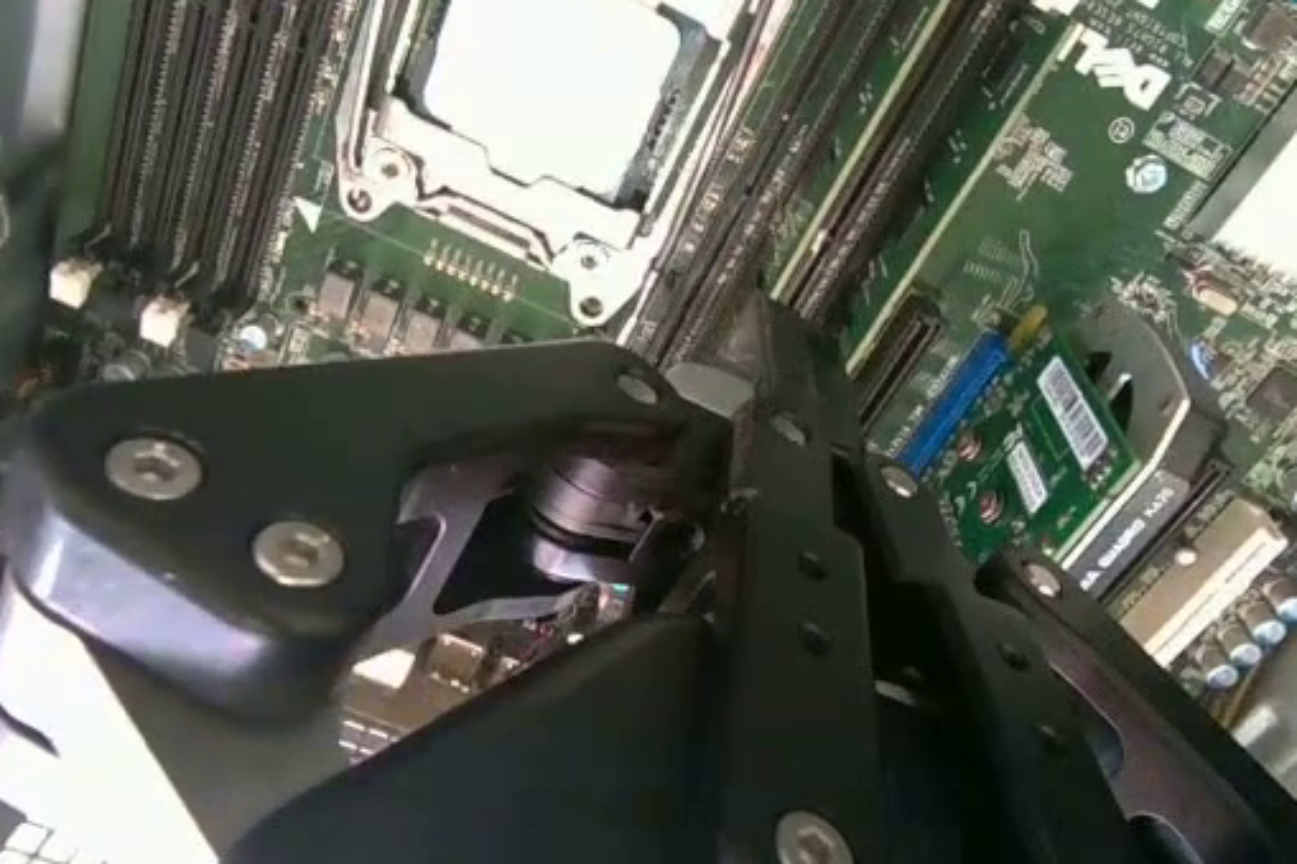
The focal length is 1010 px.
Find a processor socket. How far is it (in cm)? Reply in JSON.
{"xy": [572, 24], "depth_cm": 19.5}
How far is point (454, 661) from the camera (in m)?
0.273
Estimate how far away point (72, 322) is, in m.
0.242
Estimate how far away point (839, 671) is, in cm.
8.4
